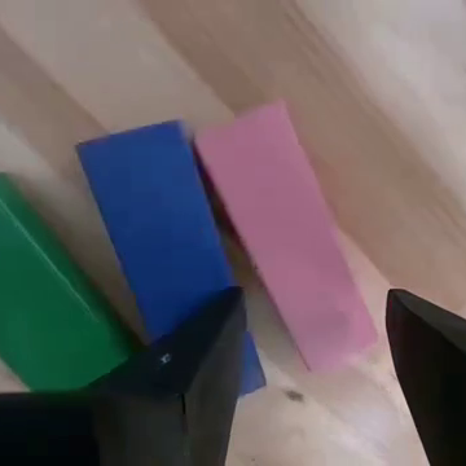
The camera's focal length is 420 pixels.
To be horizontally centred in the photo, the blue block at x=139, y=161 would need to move right.
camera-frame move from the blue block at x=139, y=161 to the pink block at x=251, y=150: 26 mm right, 4 mm up and 6 mm forward
